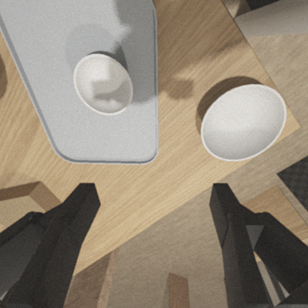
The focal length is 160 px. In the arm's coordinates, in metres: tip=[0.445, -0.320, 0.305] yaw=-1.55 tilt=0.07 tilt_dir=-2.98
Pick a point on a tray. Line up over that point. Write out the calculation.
Tray: pixel (54, 57)
Going straight down, the gripper lands at: (162, 102)
Error right in the picture ≈ -0.158 m
Error up in the picture ≈ 0.067 m
Picture right, in the arm's axes = (cos(yaw), sin(yaw)) = (cos(-1.55), sin(-1.55)) = (0.021, -1.000)
Picture up, in the arm's axes = (-sin(yaw), cos(yaw)) = (1.000, 0.021)
Move = error right · picture right + error up · picture up = -0.158 · (0.021, -1.000) + 0.067 · (1.000, 0.021) = (0.064, 0.159) m
New position = tip + move = (0.445, -0.320) + (0.064, 0.159) = (0.509, -0.161) m
Distance to move = √(0.064² + 0.159²) = 0.171 m
Already lined up (within 0.02 m)? 0.171 ≥ 0.02, so no
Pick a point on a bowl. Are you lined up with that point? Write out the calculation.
Bowl: pixel (103, 84)
Going straight down, the gripper lands at: (162, 102)
Error right in the picture ≈ -0.092 m
Error up in the picture ≈ 0.031 m
Picture right, in the arm's axes = (cos(yaw), sin(yaw)) = (cos(-1.55), sin(-1.55)) = (0.021, -1.000)
Picture up, in the arm's axes = (-sin(yaw), cos(yaw)) = (1.000, 0.021)
Move = error right · picture right + error up · picture up = -0.092 · (0.021, -1.000) + 0.031 · (1.000, 0.021) = (0.029, 0.093) m
New position = tip + move = (0.445, -0.320) + (0.029, 0.093) = (0.474, -0.227) m
Distance to move = √(0.029² + 0.093²) = 0.097 m
Lined up (within 0.02 m)? 0.097 ≥ 0.02, so no
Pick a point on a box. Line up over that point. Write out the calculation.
Box: pixel (18, 202)
Going straight down, the gripper lands at: (162, 102)
Error right in the picture ≈ -0.323 m
Error up in the picture ≈ -0.207 m
Picture right, in the arm's axes = (cos(yaw), sin(yaw)) = (cos(-1.55), sin(-1.55)) = (0.021, -1.000)
Picture up, in the arm's axes = (-sin(yaw), cos(yaw)) = (1.000, 0.021)
Move = error right · picture right + error up · picture up = -0.323 · (0.021, -1.000) + (-0.207) · (1.000, 0.021) = (-0.214, 0.319) m
New position = tip + move = (0.445, -0.320) + (-0.214, 0.319) = (0.231, -0.001) m
Distance to move = √((-0.214)² + 0.319²) = 0.384 m
Already lined up (within 0.02 m)? 0.384 ≥ 0.02, so no
